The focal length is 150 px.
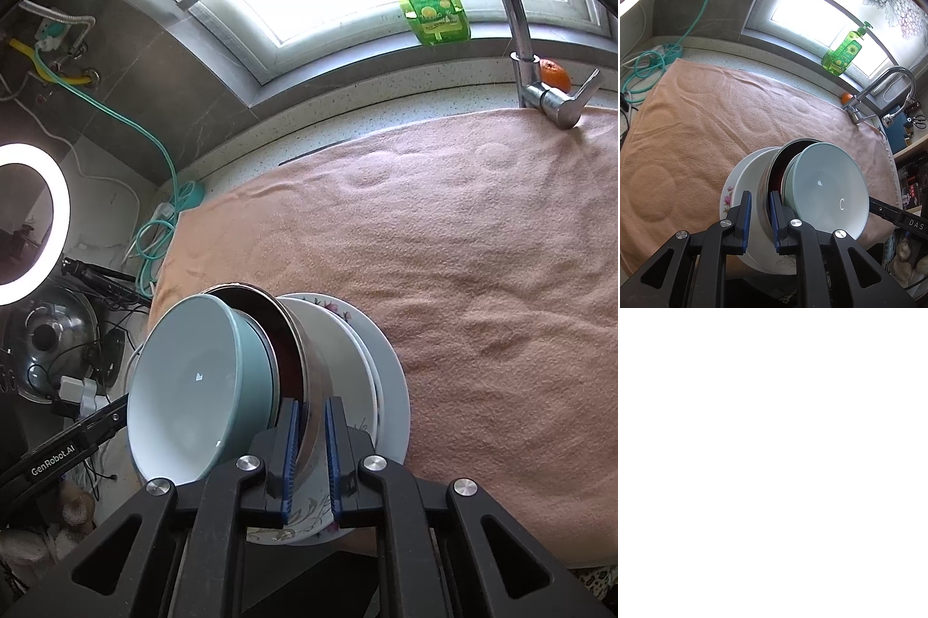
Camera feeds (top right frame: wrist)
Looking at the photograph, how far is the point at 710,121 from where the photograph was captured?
23.5 cm

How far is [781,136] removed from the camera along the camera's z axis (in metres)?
0.29

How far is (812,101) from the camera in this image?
40.3cm

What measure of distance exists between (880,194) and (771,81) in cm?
49.2

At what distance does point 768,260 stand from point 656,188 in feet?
0.60

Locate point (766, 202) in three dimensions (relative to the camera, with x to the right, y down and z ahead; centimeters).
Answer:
(-0.5, 3.9, 11.4)

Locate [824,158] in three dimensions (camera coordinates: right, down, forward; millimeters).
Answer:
(55, 5, 152)

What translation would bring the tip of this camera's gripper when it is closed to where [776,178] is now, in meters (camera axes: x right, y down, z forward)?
(0.015, -0.016, 0.001)

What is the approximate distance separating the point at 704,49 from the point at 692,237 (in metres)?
0.56

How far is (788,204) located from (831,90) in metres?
0.61

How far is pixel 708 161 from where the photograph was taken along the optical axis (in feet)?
0.68

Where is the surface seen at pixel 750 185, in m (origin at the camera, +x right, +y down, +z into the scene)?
(-0.027, 0.038, 0.168)

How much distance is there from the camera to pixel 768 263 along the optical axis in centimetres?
14.1

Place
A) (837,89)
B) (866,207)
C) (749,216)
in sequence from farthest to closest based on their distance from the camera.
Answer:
(837,89) → (866,207) → (749,216)

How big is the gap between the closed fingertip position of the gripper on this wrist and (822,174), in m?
0.07

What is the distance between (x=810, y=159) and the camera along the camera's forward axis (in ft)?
0.47

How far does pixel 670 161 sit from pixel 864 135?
1.918 feet

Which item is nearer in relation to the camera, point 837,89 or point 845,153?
point 845,153

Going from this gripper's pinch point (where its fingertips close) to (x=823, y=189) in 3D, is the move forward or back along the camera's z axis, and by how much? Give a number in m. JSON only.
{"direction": "forward", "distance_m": 0.019}

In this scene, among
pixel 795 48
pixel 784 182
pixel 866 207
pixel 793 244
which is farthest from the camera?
pixel 795 48

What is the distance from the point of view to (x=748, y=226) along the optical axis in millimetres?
83

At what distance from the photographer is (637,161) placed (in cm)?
15.2

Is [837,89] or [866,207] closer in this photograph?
[866,207]

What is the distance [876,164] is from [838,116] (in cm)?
22.9

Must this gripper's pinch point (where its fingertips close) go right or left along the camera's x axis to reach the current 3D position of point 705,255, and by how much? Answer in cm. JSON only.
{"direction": "left", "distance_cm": 1.7}

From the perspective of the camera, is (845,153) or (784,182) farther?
(845,153)

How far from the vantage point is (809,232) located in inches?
2.70
